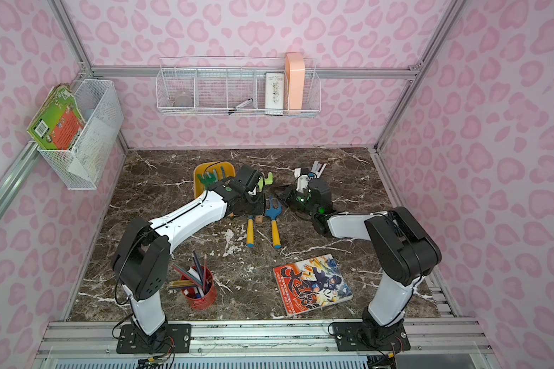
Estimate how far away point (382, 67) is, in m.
0.985
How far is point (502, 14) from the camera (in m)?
0.699
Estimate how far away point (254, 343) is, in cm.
74.4
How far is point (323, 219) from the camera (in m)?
0.739
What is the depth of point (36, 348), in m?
0.735
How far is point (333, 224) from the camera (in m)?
0.703
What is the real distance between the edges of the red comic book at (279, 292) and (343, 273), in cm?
22.0
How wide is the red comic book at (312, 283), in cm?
13.9
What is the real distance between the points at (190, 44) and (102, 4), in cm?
28.1
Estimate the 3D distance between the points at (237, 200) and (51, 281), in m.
0.641
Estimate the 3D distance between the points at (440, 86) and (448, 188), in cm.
35.1
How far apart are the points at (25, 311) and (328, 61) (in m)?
1.211
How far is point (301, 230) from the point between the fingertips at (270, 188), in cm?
19.8
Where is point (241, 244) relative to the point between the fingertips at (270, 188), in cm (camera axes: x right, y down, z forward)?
-10.3, 19.7, -0.3
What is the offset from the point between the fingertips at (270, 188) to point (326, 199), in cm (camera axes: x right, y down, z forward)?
13.6, 1.8, -18.5
